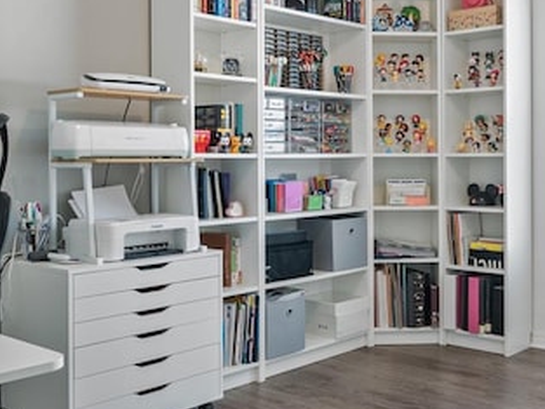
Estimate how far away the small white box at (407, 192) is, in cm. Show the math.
Endpoints: (385, 192), (430, 192)
Real span ≈ 26.3 cm
Span in pixels = 430 - 385 = 45 px
Focal length ≈ 760 px
Depth = focal length × real span / span in pixels = 760 × 26.3 / 45 = 444.2 cm
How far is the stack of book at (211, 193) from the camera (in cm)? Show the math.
Endpoints: (212, 168), (214, 218)
Real span ≈ 23.3 cm
Span in pixels = √((214 - 212)² + (218 - 168)²) = 50 px
Depth = focal length × real span / span in pixels = 760 × 23.3 / 50 = 354.2 cm
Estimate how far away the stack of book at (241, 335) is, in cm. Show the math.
Endpoints: (241, 295), (241, 365)
Real span ≈ 33.5 cm
Span in pixels = 365 - 295 = 70 px
Depth = focal length × real span / span in pixels = 760 × 33.5 / 70 = 363.7 cm
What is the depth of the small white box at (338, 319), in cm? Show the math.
Endpoints: (307, 317), (369, 317)
Real span ≈ 34.3 cm
Span in pixels = 369 - 307 = 62 px
Depth = focal length × real span / span in pixels = 760 × 34.3 / 62 = 420.5 cm
